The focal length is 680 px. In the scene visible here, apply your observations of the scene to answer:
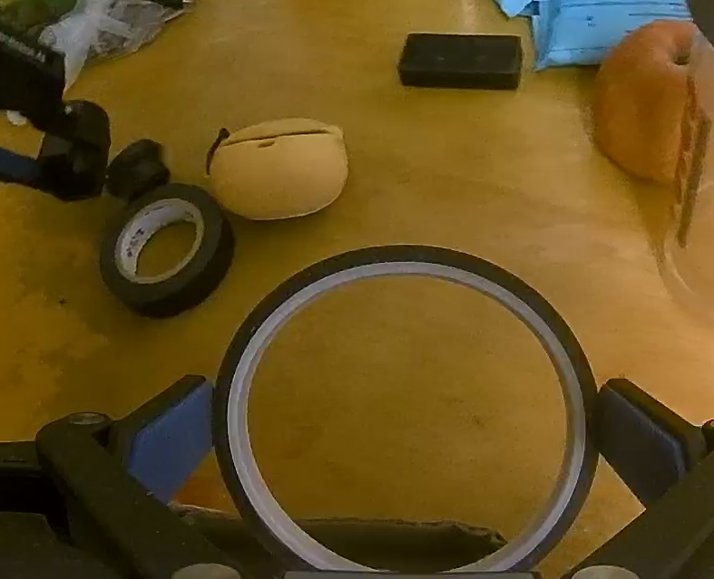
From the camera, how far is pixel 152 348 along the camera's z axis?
335mm

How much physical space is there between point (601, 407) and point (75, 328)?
0.304 m

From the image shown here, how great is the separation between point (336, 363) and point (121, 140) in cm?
22.3

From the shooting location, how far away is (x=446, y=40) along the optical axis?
1.218ft

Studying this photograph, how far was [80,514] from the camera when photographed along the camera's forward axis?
0.244 ft

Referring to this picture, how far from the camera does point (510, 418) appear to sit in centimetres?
27.6

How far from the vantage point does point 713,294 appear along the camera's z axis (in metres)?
0.253

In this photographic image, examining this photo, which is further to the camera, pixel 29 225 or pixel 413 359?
pixel 29 225

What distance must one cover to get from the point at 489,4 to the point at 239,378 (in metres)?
0.349

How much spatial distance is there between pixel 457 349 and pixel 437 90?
0.524 ft

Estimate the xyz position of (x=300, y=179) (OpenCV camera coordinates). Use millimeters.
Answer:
(-27, -52, 322)

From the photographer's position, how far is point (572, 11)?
0.341m

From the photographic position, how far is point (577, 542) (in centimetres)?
23.7

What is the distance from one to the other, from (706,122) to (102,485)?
19.5cm

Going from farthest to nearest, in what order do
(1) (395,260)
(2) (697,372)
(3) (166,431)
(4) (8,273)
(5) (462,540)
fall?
(4) (8,273)
(2) (697,372)
(5) (462,540)
(1) (395,260)
(3) (166,431)

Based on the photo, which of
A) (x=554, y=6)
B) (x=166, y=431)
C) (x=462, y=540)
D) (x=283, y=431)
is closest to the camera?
(x=166, y=431)

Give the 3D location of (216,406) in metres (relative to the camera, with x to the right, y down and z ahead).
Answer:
(-0.028, 0.023, 0.132)

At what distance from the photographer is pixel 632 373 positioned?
10.68 inches

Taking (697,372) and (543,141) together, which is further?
(543,141)

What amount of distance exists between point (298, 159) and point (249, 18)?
0.190m

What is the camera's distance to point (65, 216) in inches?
15.61

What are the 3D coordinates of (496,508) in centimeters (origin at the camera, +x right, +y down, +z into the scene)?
(5.5, 8.9, 26.0)

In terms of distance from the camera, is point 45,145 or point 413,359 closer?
point 413,359
